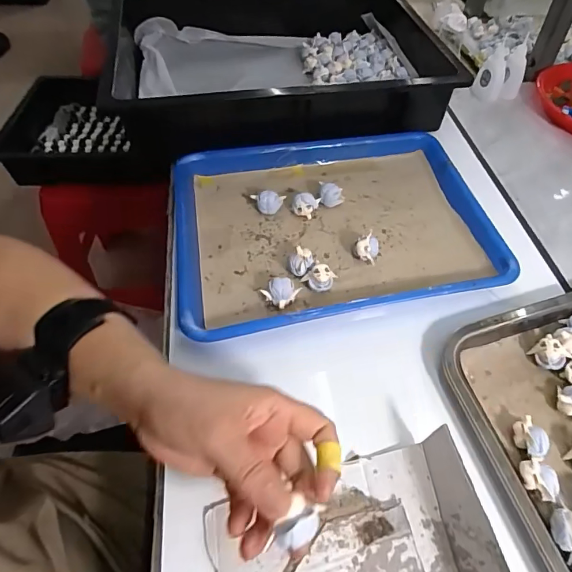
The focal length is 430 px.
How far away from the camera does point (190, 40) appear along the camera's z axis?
2.397ft

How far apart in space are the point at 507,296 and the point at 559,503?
183 mm

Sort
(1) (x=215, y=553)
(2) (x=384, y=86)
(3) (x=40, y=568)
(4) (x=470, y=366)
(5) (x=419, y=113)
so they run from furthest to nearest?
(5) (x=419, y=113)
(2) (x=384, y=86)
(4) (x=470, y=366)
(1) (x=215, y=553)
(3) (x=40, y=568)

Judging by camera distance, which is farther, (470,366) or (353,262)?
(353,262)

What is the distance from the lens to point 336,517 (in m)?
0.319

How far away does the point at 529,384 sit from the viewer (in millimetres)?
365

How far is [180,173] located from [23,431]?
320 mm

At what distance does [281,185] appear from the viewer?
0.520 metres

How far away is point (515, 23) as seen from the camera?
0.755 metres

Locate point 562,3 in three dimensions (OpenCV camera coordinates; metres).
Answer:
(0.408, -0.418, 0.545)

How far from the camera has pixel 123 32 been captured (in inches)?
28.08

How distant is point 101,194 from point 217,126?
22.39 inches

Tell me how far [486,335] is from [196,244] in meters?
0.299

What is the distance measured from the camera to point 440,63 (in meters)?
0.715

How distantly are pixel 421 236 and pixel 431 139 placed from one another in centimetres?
15.8

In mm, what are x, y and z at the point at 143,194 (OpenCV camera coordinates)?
(-339, -231, 1066)

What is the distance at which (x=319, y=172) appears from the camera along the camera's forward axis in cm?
53.0

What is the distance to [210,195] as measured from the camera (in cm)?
51.4

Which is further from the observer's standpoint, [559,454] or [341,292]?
[341,292]

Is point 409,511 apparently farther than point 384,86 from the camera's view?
No

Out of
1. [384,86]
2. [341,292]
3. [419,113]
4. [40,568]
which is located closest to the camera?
[40,568]

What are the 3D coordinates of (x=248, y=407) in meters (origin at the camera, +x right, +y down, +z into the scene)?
(-0.020, 0.069, 0.269)

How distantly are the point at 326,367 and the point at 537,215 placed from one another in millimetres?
315
